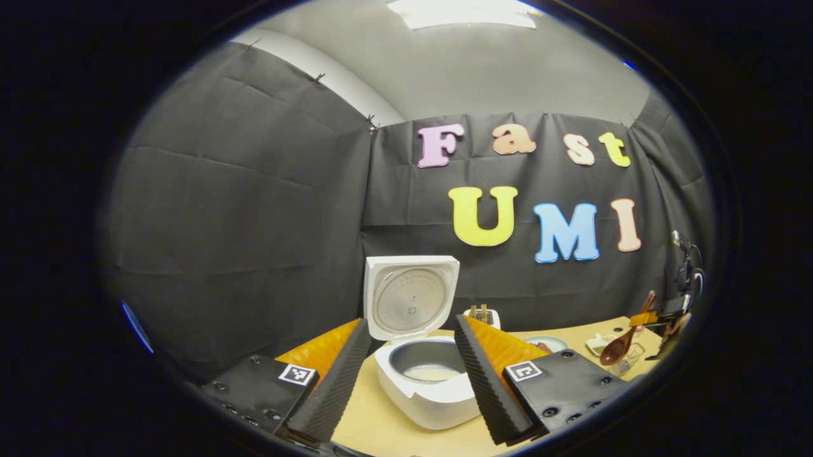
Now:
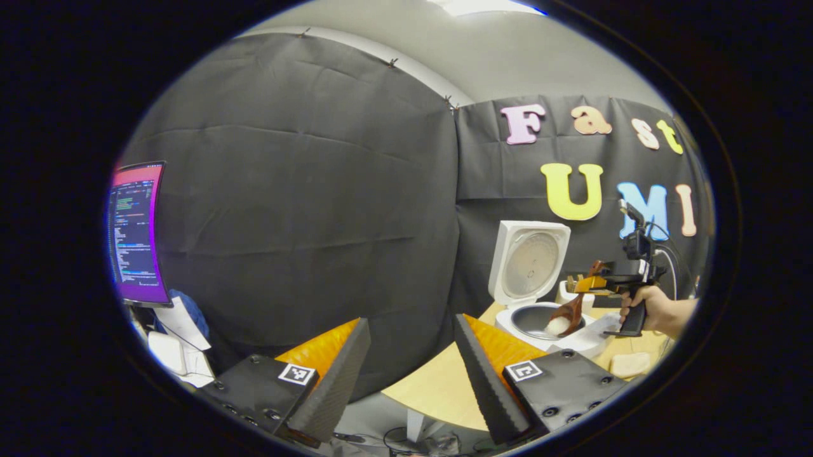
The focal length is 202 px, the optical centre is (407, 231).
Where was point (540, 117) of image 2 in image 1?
[457, 137]
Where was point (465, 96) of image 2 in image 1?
[396, 114]
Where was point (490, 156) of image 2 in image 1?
[399, 180]
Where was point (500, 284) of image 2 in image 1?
[373, 322]
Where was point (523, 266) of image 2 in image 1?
[399, 304]
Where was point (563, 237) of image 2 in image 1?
[450, 271]
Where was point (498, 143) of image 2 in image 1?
[408, 166]
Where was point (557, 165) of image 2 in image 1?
[466, 189]
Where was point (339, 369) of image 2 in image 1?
on the gripper
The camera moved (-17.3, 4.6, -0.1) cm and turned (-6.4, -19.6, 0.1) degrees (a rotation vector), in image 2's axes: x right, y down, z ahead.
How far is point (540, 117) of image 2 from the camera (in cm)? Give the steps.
Same point in image 1: (457, 137)
Lens distortion: too large to triangulate
Depth ~ 86.6 cm
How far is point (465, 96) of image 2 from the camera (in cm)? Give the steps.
Same point in image 1: (396, 114)
Lens distortion: too large to triangulate
Depth ~ 246.4 cm
